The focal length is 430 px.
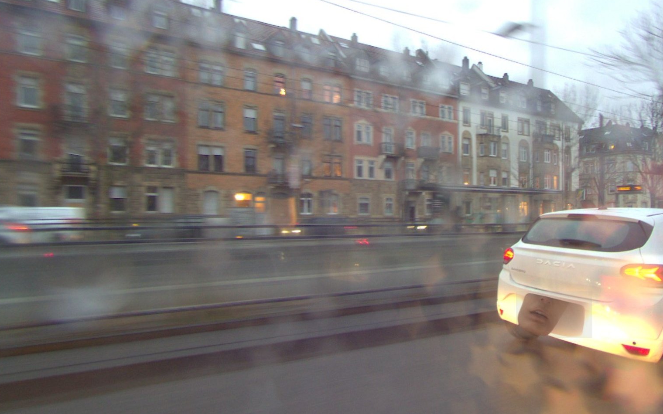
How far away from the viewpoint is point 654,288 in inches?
124

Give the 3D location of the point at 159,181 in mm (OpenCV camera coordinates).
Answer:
(-13409, -1944, 34686)

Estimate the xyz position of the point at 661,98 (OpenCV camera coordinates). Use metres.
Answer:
(8.57, -2.72, 10.60)

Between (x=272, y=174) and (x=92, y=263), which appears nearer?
(x=92, y=263)

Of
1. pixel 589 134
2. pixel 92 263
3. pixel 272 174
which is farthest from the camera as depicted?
pixel 272 174

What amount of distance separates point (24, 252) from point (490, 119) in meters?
51.8

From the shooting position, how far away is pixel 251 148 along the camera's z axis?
38499mm

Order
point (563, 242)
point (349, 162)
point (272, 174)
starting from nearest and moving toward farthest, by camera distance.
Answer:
point (563, 242) → point (272, 174) → point (349, 162)

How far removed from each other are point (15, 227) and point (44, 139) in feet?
65.1

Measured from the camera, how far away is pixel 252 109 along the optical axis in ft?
126

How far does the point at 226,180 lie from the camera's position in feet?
122

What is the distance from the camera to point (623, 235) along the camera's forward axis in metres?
3.30

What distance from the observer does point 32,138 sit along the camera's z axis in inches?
1383

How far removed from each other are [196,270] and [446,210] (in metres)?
17.6

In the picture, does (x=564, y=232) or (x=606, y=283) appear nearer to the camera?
(x=606, y=283)

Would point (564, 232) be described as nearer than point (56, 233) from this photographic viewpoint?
Yes

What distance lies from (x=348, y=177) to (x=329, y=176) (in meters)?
2.17

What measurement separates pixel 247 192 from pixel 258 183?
528cm

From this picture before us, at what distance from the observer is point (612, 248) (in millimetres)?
3229

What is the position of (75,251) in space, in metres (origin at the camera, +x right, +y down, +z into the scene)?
(-6.82, 1.15, 11.99)

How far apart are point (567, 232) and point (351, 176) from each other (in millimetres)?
39805

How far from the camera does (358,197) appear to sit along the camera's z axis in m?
43.8

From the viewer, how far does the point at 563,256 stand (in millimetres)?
3278
